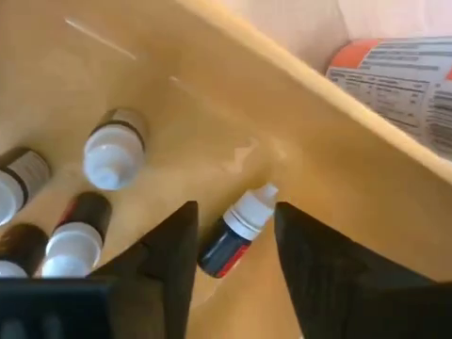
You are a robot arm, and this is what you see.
If the image is given a quarter turn clockwise, would the white-capped bottle @ [114, 149] end up above or below the white cap @ [246, 217]? above
If the white cap @ [246, 217] gets picked up only if it is not closer to the camera than the white-capped bottle @ [114, 149], does the white cap @ [246, 217] get picked up? yes
From the camera's view, a person staring at the white cap @ [246, 217] hears 'look at the little bottle @ [74, 246]'. Which way do they turn, right or left? left
If fog creeps into the image from the top edge, which of the white-capped bottle @ [114, 149] or the white cap @ [246, 217] is swallowed first? the white-capped bottle
When a scanner sweeps this picture from top to bottom, does it reach the little bottle @ [74, 246] earlier than the white-capped bottle @ [114, 149]? no
To get the white-capped bottle @ [114, 149] out of the picture by the shortest sideways route, do I slide it right or left? left
